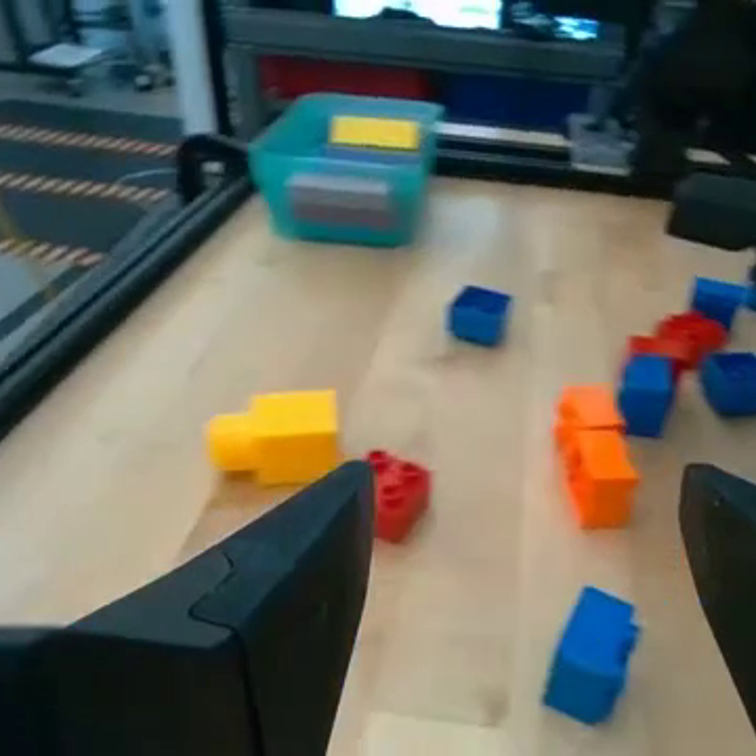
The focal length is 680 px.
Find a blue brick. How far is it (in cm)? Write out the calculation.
Position in the image: (645, 395)
Edges: (646, 355), (646, 435)
Span in the image = 435 - 355 = 80 px
Actual span ≈ 4.3 cm
Distance from the camera = focal length × actual span / span in the image = 680 × 4.3 / 80 = 36.5 cm
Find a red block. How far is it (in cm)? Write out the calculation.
Position in the image: (400, 475)
Edges: (396, 456), (405, 535)
Span in the image = √((405 - 396)² + (535 - 456)²) = 80 px
Actual span ≈ 3.6 cm
Distance from the camera = focal length × actual span / span in the image = 680 × 3.6 / 80 = 30.6 cm
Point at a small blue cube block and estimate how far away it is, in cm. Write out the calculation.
Position in the image: (477, 313)
Edges: (450, 308), (505, 322)
Span in the image = √((505 - 450)² + (322 - 308)²) = 57 px
Actual span ≈ 3.5 cm
Distance from the camera = focal length × actual span / span in the image = 680 × 3.5 / 57 = 41.8 cm
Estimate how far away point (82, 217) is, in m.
2.395
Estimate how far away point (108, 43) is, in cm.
383.7
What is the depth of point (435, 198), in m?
0.619
